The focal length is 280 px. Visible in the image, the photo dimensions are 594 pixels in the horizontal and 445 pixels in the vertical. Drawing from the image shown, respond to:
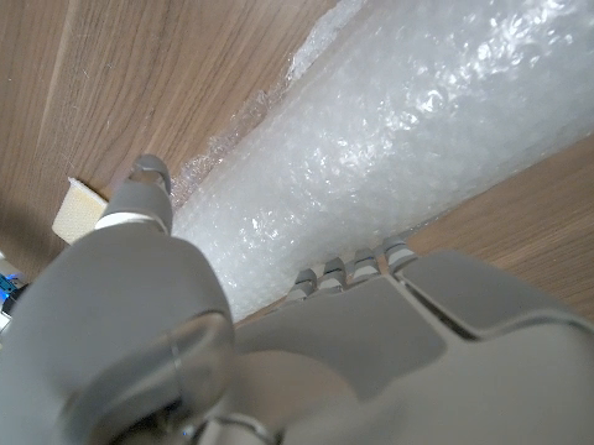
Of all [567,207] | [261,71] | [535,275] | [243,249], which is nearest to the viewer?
[243,249]

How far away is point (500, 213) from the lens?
0.285m

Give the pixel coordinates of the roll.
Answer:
(416,161)

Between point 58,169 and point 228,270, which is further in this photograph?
point 58,169

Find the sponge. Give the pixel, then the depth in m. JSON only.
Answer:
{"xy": [76, 213], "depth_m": 0.347}

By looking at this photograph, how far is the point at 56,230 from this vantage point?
1.219 ft

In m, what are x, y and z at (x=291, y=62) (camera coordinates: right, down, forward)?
(-0.006, -0.126, 0.239)

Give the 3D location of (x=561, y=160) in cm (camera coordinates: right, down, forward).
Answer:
(22.1, -4.8, 25.6)

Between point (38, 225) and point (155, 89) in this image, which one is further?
point (38, 225)

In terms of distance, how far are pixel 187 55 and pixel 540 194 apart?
34.1 cm

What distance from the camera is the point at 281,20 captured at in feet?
0.738

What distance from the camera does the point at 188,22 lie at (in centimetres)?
23.3

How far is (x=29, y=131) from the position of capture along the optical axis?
0.305 m

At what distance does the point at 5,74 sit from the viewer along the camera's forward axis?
274 mm

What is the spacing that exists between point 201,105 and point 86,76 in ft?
0.404

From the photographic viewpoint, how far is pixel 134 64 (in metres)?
0.254

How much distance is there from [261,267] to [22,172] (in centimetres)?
38.0

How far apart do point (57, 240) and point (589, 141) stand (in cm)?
63.0

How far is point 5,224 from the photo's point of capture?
0.393 m
